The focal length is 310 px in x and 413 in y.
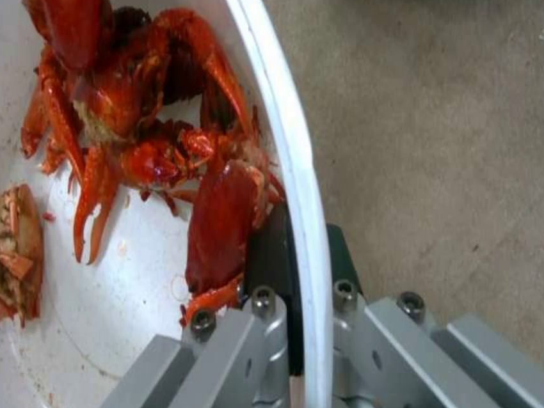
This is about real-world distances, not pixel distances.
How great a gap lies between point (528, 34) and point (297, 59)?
42.8 cm

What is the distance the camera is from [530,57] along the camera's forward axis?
55.2cm

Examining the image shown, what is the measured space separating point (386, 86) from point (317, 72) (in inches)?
6.02

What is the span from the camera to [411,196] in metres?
0.63

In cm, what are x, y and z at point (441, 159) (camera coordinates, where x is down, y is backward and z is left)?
(-6.5, -61.2, -33.1)

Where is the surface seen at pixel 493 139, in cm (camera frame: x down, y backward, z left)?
(-9.0, -57.7, -40.8)

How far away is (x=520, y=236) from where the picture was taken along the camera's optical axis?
0.56 meters

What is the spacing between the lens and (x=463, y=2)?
597mm

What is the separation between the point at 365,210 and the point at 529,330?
31.6 cm

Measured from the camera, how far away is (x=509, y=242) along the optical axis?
22.17 inches

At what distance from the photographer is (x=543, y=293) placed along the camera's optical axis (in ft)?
1.80

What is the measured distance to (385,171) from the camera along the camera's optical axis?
0.65 metres

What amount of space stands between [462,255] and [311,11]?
1.624 feet

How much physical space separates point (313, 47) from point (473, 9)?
1.020 ft

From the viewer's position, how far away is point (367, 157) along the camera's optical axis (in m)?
0.67

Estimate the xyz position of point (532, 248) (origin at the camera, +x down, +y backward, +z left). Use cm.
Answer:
(5.8, -55.5, -45.7)

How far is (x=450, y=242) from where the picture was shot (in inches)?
23.42

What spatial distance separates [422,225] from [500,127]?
187mm
